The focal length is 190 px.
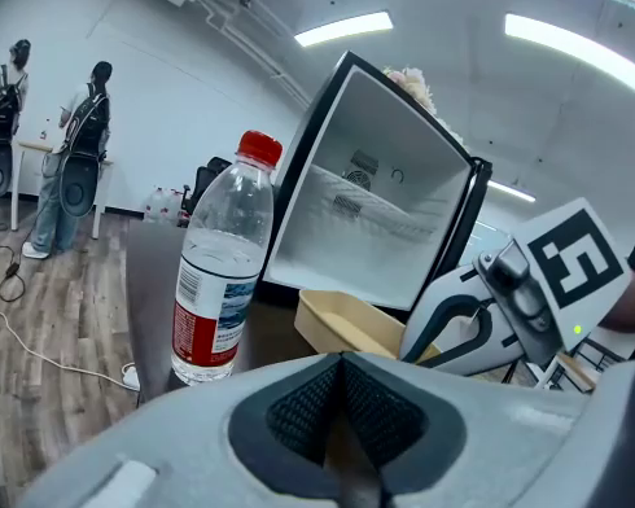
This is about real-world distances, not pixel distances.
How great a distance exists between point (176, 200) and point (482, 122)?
5215mm

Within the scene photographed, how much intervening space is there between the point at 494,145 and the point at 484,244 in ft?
7.225

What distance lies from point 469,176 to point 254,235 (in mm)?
543

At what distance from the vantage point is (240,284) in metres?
0.143

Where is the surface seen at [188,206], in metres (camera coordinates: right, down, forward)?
(-1.764, -0.638, 2.438)

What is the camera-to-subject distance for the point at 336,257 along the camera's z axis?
593 mm

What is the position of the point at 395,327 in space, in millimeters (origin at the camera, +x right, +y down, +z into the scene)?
(130, 125, 301)

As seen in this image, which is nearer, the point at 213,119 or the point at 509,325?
the point at 509,325

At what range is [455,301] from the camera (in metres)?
0.140

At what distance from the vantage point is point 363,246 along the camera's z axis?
0.613 m

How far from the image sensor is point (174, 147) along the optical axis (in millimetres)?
2299

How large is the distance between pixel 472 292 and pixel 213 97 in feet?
11.982

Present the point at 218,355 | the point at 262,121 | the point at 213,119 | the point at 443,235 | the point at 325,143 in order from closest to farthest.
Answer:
the point at 218,355
the point at 443,235
the point at 325,143
the point at 213,119
the point at 262,121

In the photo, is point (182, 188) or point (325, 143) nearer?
point (325, 143)

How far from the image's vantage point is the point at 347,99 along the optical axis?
35.9cm

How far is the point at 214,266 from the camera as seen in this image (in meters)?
0.129

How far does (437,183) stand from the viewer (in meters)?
0.479

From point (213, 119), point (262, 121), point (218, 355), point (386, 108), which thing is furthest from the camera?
point (262, 121)

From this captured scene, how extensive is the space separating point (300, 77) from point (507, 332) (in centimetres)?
415.2

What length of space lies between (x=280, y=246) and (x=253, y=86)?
3.560 metres

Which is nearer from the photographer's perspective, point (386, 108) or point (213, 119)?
point (386, 108)

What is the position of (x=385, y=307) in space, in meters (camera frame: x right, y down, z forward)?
(0.163, 0.132, 0.445)

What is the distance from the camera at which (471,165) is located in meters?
0.394
